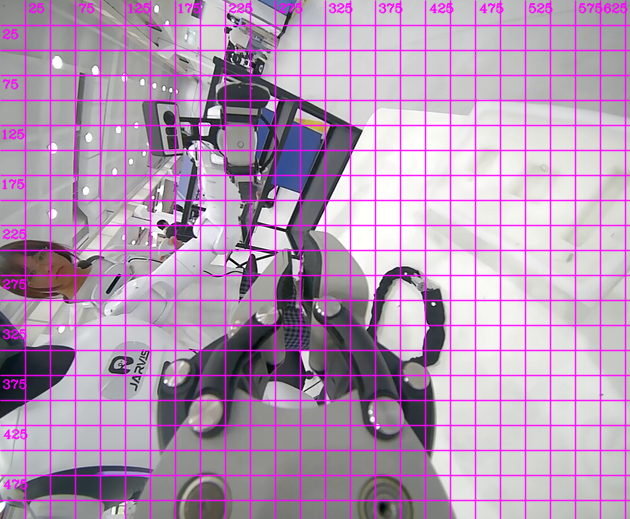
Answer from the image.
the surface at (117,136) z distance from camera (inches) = 174.9
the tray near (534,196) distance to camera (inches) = 12.5
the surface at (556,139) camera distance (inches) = 11.7
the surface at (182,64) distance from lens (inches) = 204.4
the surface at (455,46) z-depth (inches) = 46.9
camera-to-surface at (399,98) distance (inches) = 58.9
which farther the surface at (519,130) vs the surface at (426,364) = surface at (426,364)
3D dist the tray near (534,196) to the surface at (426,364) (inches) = 12.2
